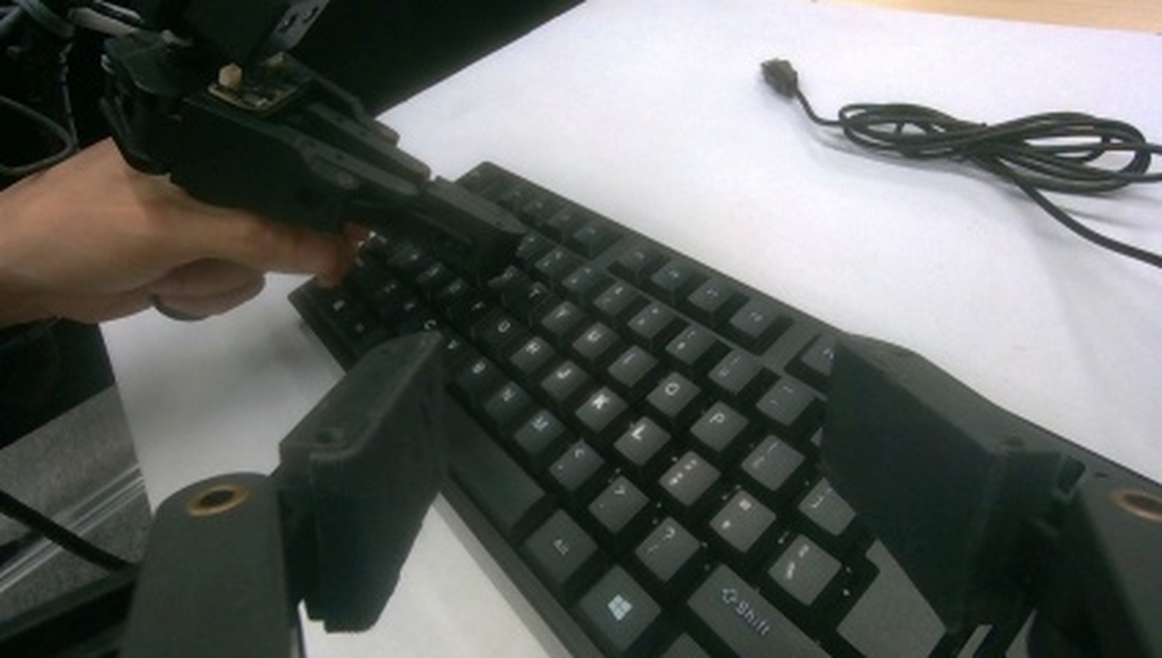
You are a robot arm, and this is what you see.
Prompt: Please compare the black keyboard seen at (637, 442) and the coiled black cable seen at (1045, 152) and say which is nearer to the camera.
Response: the black keyboard

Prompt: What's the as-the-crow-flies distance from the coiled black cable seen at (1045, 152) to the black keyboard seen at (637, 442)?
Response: roughly 0.213 m

